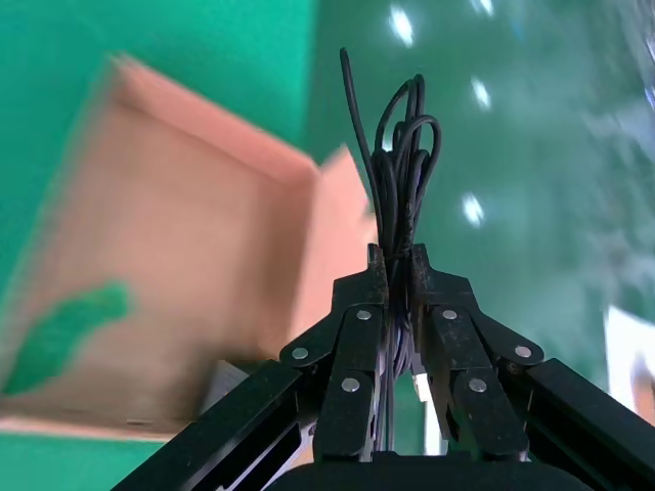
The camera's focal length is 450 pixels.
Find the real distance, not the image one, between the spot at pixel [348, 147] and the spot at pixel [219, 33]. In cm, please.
about 15.7 cm
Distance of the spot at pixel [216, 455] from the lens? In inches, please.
about 3.0 in
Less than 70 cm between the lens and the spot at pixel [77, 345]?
yes
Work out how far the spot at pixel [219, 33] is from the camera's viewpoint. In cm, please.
about 38.9 cm
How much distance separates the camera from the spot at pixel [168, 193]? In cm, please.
about 34.3 cm
